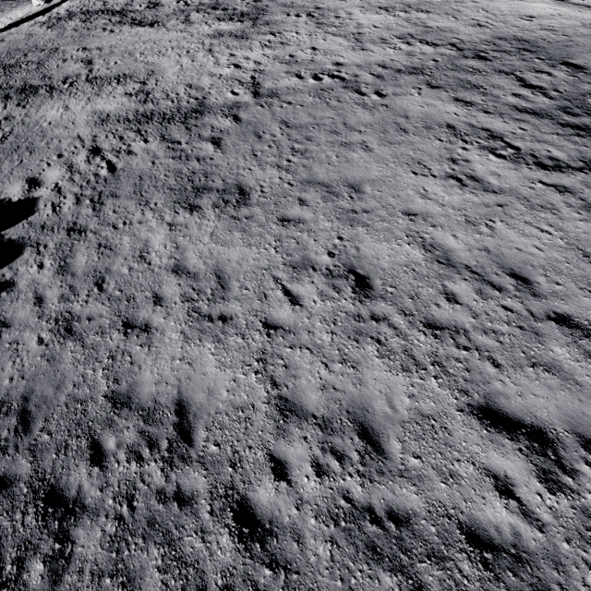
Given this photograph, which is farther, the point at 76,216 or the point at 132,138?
the point at 132,138

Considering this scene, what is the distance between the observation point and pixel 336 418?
20.9 feet

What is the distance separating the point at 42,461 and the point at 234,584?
505 centimetres

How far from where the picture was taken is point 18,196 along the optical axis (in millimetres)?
13008

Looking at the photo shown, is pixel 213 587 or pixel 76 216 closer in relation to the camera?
pixel 213 587

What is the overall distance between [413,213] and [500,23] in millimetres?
16995

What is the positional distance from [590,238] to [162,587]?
12820 millimetres

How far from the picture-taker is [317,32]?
19859mm

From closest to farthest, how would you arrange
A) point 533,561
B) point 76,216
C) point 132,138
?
point 533,561
point 76,216
point 132,138

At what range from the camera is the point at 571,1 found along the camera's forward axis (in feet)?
57.5

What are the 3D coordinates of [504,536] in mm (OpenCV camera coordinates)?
(3514, 4057, 4965)

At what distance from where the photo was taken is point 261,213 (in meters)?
10.5

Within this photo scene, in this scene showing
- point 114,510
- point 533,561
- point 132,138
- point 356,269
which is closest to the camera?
point 533,561

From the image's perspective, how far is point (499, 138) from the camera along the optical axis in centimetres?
1118

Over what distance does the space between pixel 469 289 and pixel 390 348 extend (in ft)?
9.16

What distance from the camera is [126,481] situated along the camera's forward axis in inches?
244

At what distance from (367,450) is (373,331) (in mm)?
2685

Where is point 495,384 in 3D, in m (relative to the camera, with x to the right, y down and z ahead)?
(4.30, 1.92, 6.35)

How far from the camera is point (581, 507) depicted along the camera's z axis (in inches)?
199

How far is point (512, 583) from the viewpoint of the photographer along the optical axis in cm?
462

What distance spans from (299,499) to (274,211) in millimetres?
8451

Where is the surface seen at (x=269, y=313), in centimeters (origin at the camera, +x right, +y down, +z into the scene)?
(-72, 49, 812)
